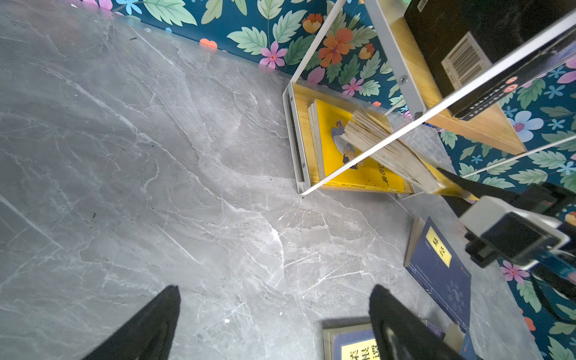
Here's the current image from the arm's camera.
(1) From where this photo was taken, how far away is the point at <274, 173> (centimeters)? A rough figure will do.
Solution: 33cm
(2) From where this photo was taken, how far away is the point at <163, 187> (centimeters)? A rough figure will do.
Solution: 25cm
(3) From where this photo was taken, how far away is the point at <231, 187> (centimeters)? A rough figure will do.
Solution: 29cm
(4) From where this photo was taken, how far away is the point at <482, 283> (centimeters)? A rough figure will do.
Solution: 51cm
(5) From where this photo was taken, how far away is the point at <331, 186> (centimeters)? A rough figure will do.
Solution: 33cm
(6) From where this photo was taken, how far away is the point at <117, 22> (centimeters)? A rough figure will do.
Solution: 30cm
